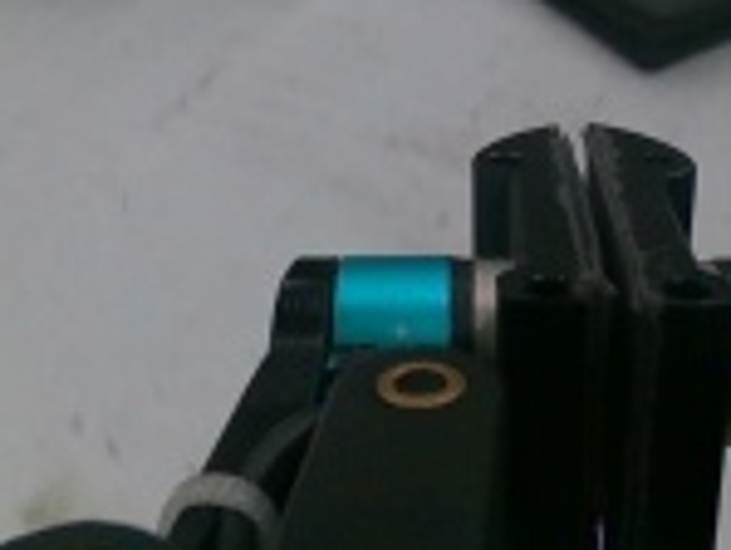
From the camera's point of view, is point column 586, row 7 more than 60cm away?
No

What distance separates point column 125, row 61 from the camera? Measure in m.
Roughly 0.302m

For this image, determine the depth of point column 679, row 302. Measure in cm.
Roughly 7.9cm

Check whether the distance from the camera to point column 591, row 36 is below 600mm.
Yes

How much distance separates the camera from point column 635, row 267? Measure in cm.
Roughly 8.5cm

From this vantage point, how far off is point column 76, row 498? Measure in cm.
Roughly 19.8cm

